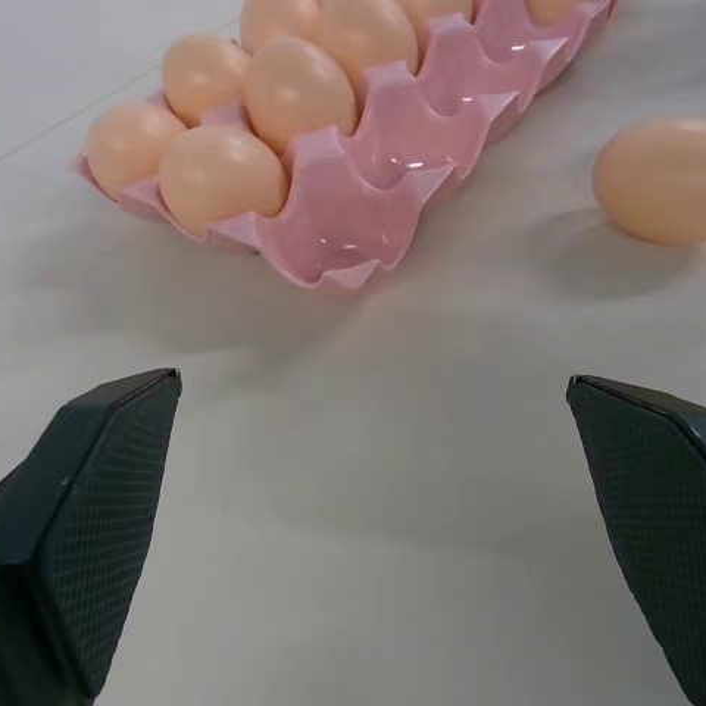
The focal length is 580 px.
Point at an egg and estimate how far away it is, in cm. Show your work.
Pixel: (677, 183)
Opposite edges: (680, 119), (680, 243)
Span in the image = 243 - 119 = 124 px
True span ~ 3.5 cm
Distance = focal length * true span / span in the image = 580 * 3.5 / 124 = 16.4 cm
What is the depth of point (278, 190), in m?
0.18
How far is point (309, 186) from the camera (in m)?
0.18
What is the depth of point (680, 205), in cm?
16.4
